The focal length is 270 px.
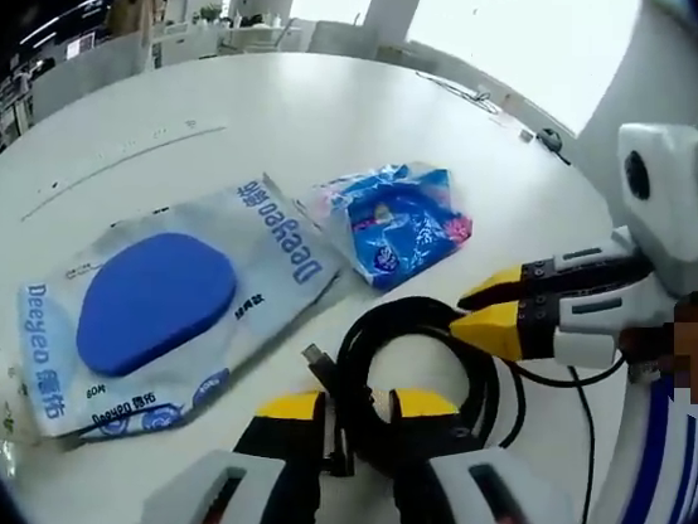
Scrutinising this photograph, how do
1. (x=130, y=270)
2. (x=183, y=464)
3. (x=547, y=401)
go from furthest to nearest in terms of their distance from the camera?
1. (x=547, y=401)
2. (x=130, y=270)
3. (x=183, y=464)

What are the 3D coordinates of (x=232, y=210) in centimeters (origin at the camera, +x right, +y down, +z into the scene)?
(-7.5, -3.3, 15.7)

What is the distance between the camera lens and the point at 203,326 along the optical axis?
0.391 ft

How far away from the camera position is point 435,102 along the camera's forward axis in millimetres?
605

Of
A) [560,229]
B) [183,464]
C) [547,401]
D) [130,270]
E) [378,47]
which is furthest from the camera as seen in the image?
[378,47]

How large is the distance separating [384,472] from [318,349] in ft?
0.240

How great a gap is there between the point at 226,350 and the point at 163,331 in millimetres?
36

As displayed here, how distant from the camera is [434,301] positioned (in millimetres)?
162

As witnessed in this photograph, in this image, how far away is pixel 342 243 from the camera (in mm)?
160

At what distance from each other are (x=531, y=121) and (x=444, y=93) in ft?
4.240

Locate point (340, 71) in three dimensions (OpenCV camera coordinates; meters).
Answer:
(-0.027, -0.523, 0.589)

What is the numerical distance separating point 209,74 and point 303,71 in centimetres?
22.3

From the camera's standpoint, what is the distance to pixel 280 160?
0.239 meters

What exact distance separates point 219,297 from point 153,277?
0.045 m

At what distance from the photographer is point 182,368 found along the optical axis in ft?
0.343

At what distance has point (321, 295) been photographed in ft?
0.479

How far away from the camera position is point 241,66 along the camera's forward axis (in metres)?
0.489

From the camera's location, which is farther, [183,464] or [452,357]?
[452,357]

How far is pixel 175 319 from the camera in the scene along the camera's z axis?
0.113 meters

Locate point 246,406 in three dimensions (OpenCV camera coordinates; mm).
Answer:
(-51, 70, 110)

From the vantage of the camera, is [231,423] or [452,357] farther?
[452,357]

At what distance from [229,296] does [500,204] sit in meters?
0.332

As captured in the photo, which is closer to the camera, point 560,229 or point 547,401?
point 547,401
